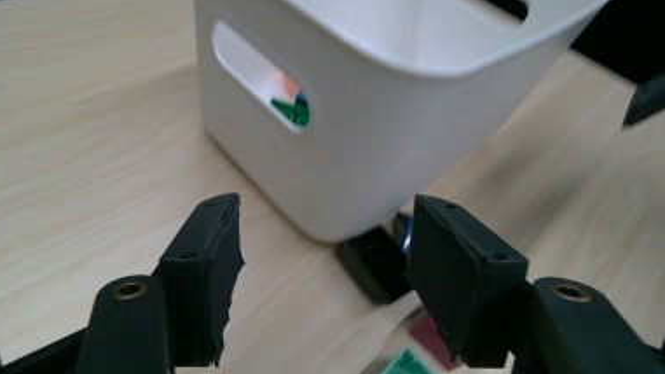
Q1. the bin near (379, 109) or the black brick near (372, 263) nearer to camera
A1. Should be the bin.

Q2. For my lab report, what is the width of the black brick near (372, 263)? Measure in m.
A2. Approximately 0.035 m.

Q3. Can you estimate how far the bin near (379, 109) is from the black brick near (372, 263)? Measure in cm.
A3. Around 11.2 cm.

